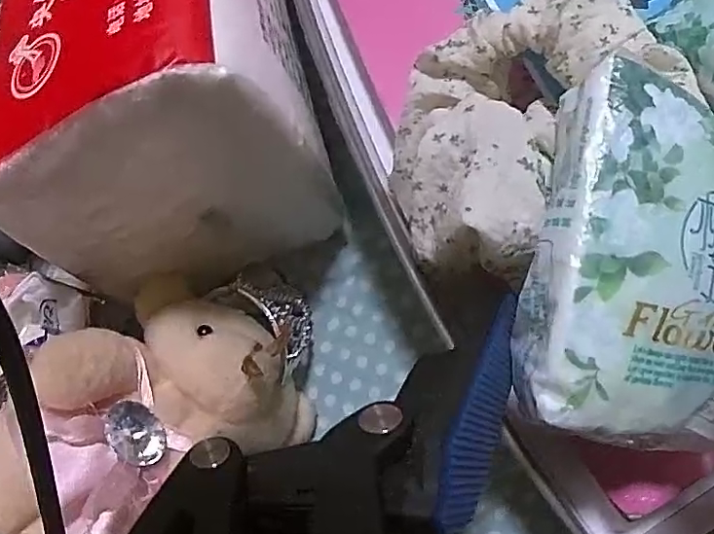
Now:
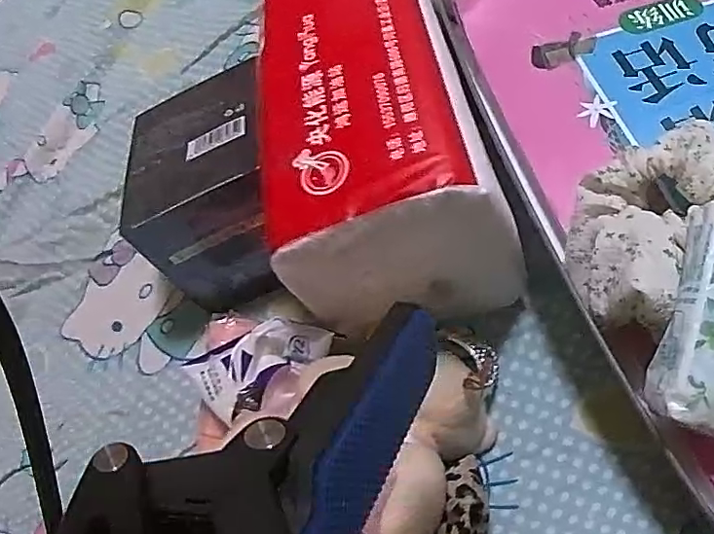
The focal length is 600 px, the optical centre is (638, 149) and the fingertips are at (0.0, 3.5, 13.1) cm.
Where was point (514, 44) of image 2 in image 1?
out of view
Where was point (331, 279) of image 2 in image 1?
[52, 218]
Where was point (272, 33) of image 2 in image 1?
out of view
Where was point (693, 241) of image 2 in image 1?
[564, 135]
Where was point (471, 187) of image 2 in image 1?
[204, 67]
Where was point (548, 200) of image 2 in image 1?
[377, 91]
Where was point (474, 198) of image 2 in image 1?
[210, 84]
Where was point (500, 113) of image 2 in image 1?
out of view
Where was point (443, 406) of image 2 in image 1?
[227, 391]
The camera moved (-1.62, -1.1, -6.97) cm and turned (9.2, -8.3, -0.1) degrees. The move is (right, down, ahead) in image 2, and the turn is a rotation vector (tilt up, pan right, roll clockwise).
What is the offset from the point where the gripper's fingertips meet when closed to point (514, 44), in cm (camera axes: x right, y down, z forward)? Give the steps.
Same point in image 1: out of view, so can't triangulate
Depth ≈ 29.9 cm
Right of the camera ≈ -6.3 cm
Down from the camera ≈ -5.4 cm
Offset = (right, down, depth) - fingertips = (-6.3, -5.4, 29.9) - (0.0, 3.5, 13.1) = (-6.3, -8.9, 16.8) cm
Is that point where the fingertips would close? no
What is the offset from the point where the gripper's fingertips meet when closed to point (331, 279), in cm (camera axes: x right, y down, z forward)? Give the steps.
Same point in image 1: (52, 218)
Lens distortion: too large to triangulate
Depth ≈ 16.3 cm
Right of the camera ≈ -9.4 cm
Down from the camera ≈ 4.0 cm
Offset = (right, down, depth) - fingertips = (-9.4, 4.0, 16.3) - (0.0, 3.5, 13.1) = (-9.4, 0.5, 3.2) cm
Is that point where the fingertips would close? no
